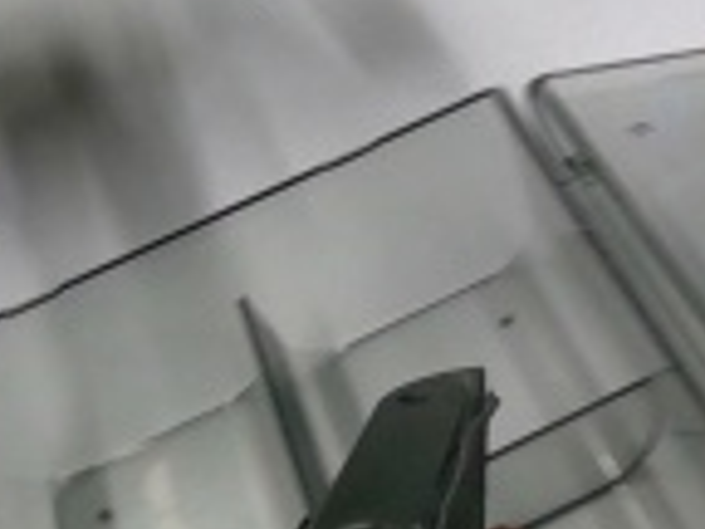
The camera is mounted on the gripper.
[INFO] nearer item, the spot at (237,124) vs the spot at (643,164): spot at (643,164)
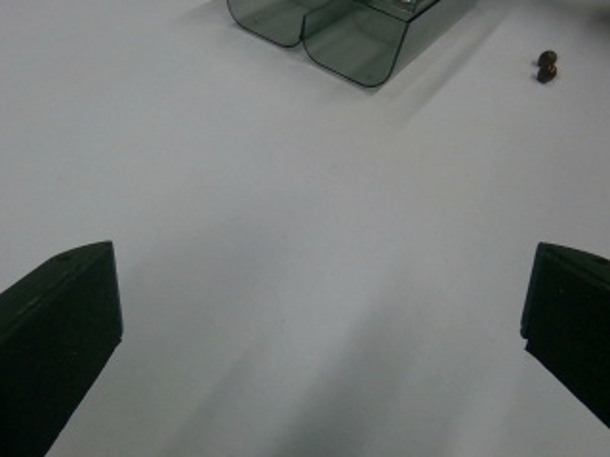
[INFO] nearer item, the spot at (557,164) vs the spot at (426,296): spot at (426,296)
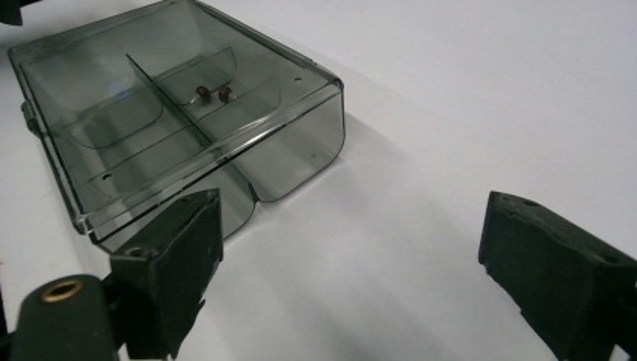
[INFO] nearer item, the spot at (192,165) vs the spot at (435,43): spot at (192,165)
